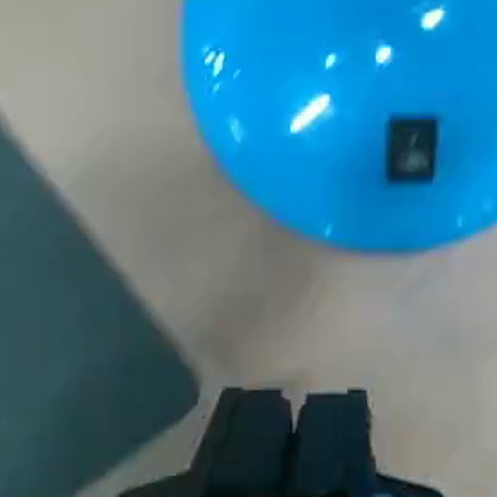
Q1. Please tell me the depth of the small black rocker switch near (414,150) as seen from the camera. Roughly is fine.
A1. approximately 19 centimetres

